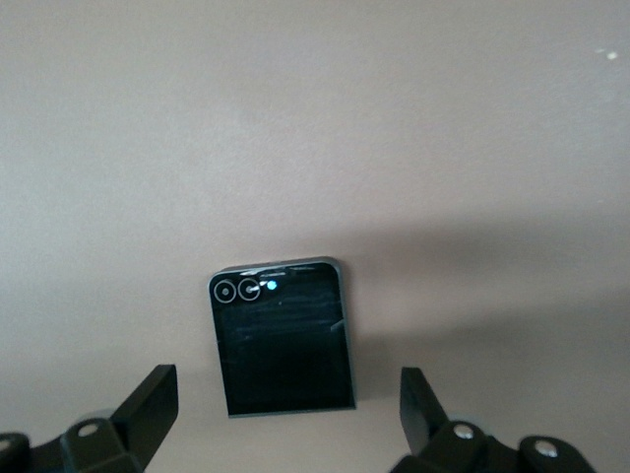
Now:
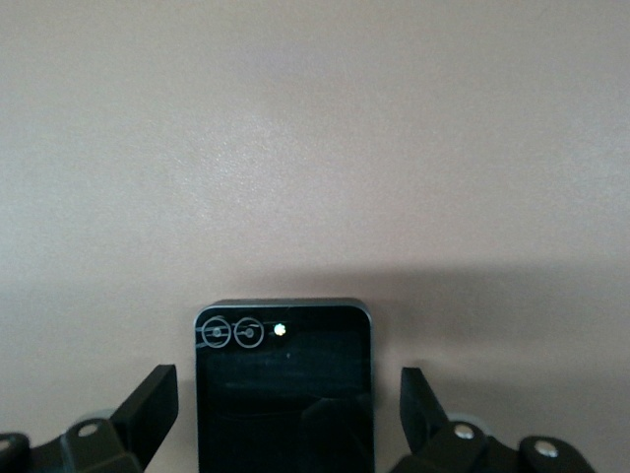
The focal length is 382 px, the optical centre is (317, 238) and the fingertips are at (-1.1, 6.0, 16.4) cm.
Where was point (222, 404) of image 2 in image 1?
[236, 343]
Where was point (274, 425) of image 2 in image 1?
[277, 356]
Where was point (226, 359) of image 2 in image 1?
[235, 310]
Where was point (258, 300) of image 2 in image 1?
[254, 264]
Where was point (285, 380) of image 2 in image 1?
[279, 321]
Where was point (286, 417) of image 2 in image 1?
[284, 348]
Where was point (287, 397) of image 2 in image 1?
[285, 335]
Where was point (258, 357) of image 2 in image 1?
[258, 306]
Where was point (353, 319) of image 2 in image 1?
[326, 272]
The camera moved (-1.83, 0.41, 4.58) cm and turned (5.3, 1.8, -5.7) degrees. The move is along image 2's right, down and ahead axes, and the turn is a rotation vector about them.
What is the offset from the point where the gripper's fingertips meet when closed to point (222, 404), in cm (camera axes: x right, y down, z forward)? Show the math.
Same point in image 1: (236, 343)
Lens distortion: small
With the camera's turn undone = (236, 343) rotated by (-5.3, -1.8, 5.7) degrees = (209, 373)
Disparity in y = 373 - 404 = -31 px
Pixels from centre = 373 - 238 = 135 px
Depth = (focal length * move down - pixels from centre * move ahead) / disparity = (382 * 0.41 - 135 * 4.58) / (-31) = (156.62 - 618.3) / (-31) = -461.68 / (-31) = 14.9 cm
Right of the camera = (x - centre x) * depth / focal length = (222 - 317) * 14.9 / 382 = -3.7 cm
Down from the camera = (y - centre y) * depth / focal length = (404 - 238) * 14.9 / 382 = 6.5 cm
From the fingertips = (right, down, depth) - fingertips = (-3.7, 6.5, 14.9) - (-1.1, 6.0, 16.4) = (-2.6, 0.5, -1.5) cm
Would the fingertips close on that exact spot? maybe
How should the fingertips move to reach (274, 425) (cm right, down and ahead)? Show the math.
Same point in image 1: (277, 356)
Lens distortion: small
With the camera's turn undone = (277, 356) rotated by (-5.3, -1.8, 5.7) degrees = (250, 391)
Disparity in y = 391 - 425 = -34 px
Pixels from centre = 391 - 238 = 153 px
Depth = (focal length * move down - pixels from centre * move ahead) / disparity = (382 * 0.41 - 153 * 4.58) / (-34) = (156.62 - 700.74) / (-34) = -544.12 / (-34) = 16.0 cm
Right of the camera = (x - centre x) * depth / focal length = (274 - 317) * 16.0 / 382 = -1.8 cm
Down from the camera = (y - centre y) * depth / focal length = (425 - 238) * 16.0 / 382 = 7.8 cm
From the fingertips = (right, down, depth) - fingertips = (-1.8, 7.8, 16.0) - (-1.1, 6.0, 16.4) = (-0.7, 1.8, -0.4) cm
Would the fingertips close on that exact spot? no
